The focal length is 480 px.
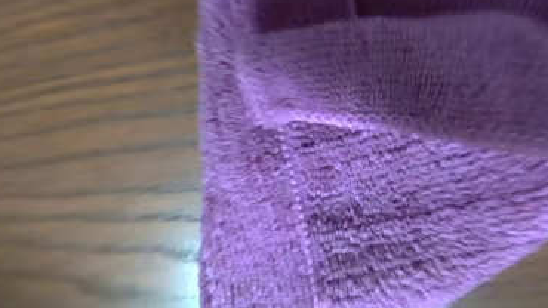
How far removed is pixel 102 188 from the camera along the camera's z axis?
0.184m

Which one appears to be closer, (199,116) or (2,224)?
(199,116)

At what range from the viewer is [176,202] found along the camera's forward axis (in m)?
0.182

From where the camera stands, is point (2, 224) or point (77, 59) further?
point (2, 224)

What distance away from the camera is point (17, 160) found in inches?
7.34

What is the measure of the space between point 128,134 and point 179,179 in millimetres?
26

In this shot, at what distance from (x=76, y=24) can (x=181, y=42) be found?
40 mm

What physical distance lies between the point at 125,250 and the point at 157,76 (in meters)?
0.072

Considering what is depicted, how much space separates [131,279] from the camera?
19.2 cm

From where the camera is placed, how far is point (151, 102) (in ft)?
0.570

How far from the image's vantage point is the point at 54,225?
0.191 m

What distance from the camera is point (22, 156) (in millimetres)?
185

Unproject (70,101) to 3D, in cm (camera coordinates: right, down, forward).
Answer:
(-7.8, -2.0, 17.8)

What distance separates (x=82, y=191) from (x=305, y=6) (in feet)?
0.362

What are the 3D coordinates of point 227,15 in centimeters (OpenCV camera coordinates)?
(-1.6, -4.5, 16.1)

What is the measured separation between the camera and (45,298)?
200mm

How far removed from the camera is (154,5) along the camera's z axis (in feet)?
0.544

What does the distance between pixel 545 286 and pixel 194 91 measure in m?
0.139

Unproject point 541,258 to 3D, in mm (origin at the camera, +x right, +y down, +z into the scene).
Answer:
(90, 36, 169)

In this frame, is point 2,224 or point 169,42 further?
point 2,224

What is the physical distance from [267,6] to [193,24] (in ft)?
0.088
